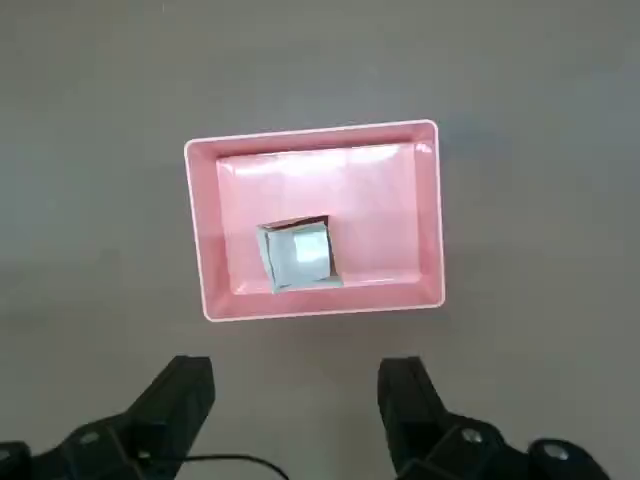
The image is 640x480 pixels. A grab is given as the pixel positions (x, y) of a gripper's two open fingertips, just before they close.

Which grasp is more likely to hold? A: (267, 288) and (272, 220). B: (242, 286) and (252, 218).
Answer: A

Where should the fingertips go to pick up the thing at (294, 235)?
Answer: [[289, 221], [314, 287]]

